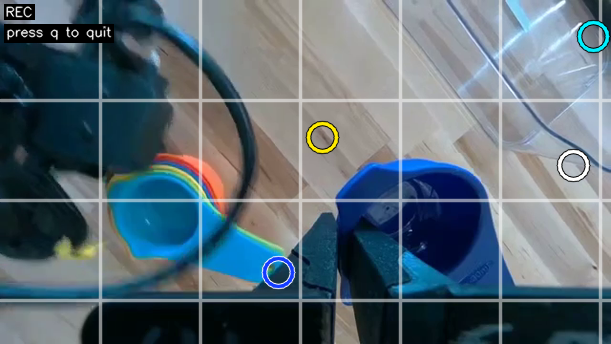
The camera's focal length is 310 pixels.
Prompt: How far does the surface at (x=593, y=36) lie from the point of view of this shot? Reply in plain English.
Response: I'd say 305 millimetres.

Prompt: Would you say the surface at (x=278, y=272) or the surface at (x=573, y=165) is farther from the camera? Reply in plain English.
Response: That would be the surface at (x=573, y=165).

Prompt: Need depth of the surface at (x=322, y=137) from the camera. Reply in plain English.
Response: Roughly 298 millimetres.

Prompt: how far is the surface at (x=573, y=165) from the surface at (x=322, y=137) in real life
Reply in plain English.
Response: approx 264 millimetres

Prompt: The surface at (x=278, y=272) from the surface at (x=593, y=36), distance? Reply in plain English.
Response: Straight line: 406 millimetres.

